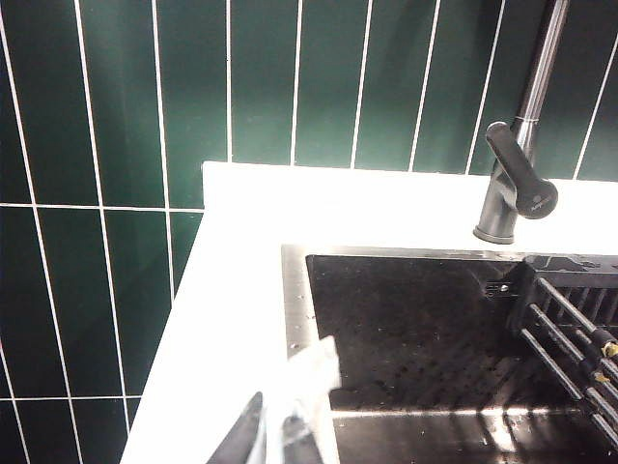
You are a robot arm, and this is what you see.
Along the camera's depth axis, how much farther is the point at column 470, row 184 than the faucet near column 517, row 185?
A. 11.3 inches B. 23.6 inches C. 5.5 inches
C.
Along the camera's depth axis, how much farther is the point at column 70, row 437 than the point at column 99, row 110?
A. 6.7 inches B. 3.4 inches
A.
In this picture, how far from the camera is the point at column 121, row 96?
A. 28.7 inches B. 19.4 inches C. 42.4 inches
B.
